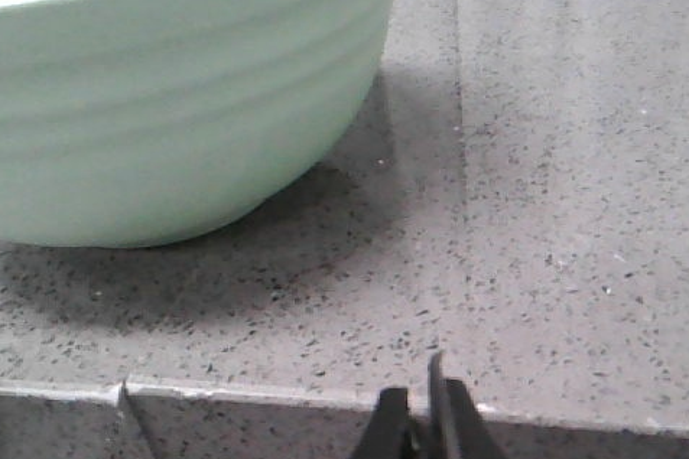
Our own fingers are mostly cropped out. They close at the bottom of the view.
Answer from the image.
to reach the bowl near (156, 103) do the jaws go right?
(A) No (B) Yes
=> A
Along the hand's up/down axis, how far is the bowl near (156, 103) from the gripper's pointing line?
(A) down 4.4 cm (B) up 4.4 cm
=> B
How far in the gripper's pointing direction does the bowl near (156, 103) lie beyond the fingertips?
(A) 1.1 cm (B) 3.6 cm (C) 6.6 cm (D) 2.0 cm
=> C
